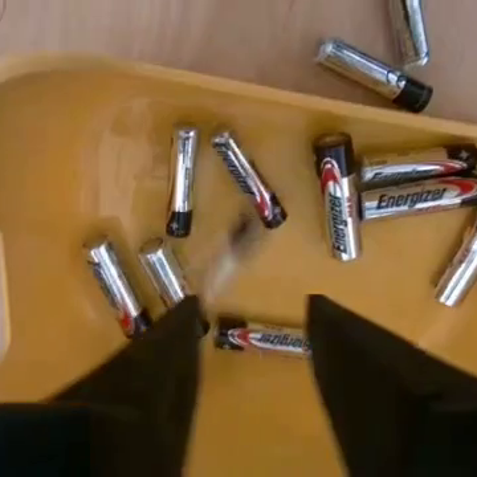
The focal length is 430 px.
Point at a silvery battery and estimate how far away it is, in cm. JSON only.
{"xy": [180, 204], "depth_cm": 15.8}
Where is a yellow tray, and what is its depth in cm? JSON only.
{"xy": [80, 157], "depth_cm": 15.2}
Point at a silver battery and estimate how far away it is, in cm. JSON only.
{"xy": [407, 19], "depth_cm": 13.1}
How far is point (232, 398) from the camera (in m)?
0.187
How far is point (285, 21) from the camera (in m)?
0.133
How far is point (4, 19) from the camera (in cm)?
13.0
